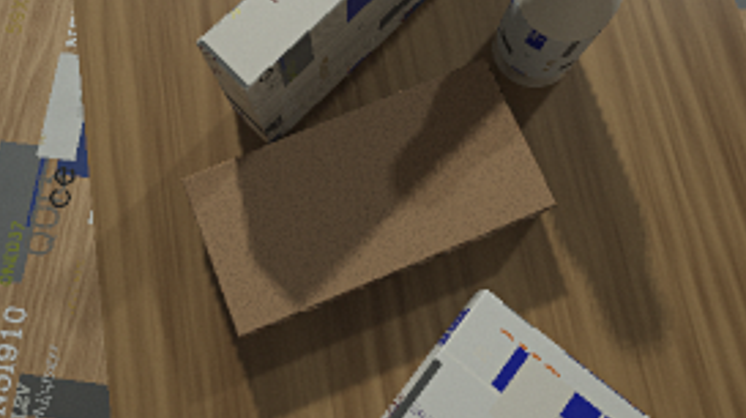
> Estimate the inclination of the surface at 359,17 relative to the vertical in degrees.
0 degrees
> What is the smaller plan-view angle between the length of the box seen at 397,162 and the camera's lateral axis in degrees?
23 degrees
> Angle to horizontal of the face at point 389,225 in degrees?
0 degrees
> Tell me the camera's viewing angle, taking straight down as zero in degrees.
9 degrees
